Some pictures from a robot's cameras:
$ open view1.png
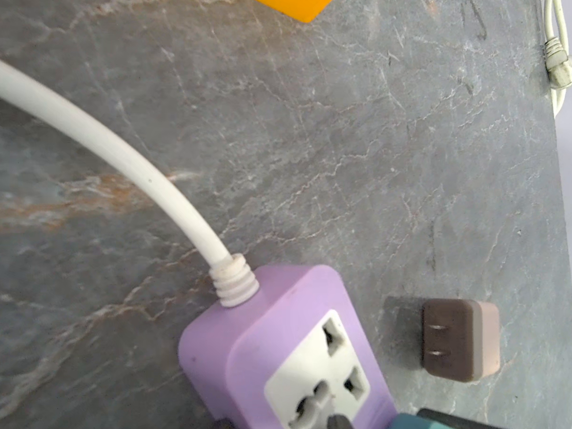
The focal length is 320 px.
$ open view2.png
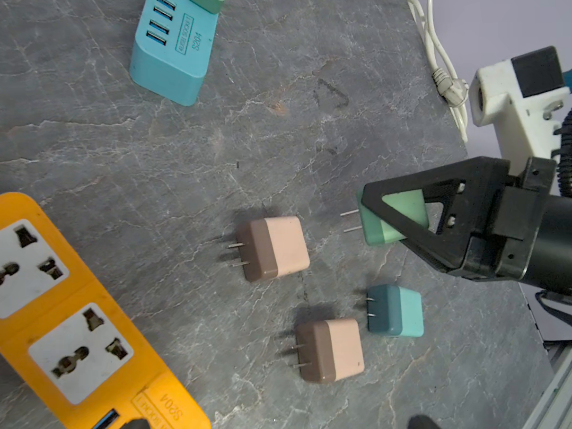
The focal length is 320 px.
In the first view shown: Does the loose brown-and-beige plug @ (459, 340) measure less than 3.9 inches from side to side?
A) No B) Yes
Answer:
B
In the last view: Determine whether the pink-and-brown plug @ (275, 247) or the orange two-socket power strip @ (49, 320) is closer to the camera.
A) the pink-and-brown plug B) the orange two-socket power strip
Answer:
B
